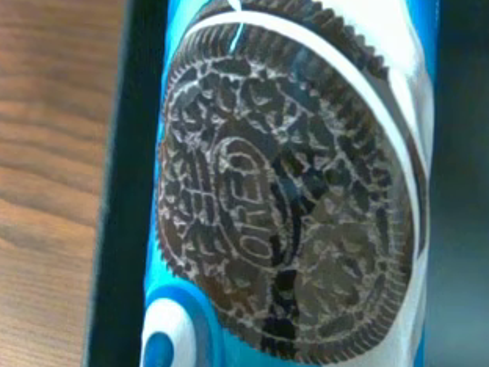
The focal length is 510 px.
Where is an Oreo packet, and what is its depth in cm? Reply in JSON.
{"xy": [279, 366], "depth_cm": 6.6}
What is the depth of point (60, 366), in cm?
25.3
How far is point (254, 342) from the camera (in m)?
0.066
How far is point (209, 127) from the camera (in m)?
0.069
